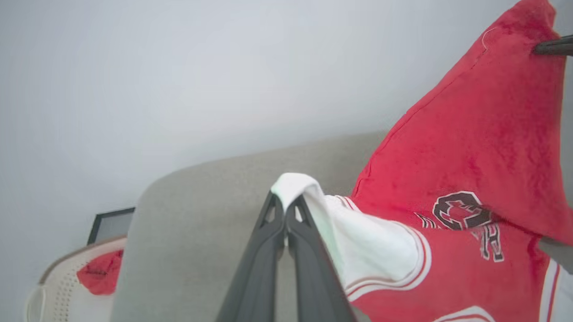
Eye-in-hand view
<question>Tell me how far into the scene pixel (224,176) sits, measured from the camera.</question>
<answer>41.6 cm</answer>
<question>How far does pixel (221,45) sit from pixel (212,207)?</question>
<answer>29.4 cm</answer>
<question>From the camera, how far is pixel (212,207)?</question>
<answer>37.5 cm</answer>
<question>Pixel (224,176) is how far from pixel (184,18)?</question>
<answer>27.9 cm</answer>
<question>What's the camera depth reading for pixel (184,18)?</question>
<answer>36.4 cm</answer>
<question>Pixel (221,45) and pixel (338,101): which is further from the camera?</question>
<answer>pixel (338,101)</answer>
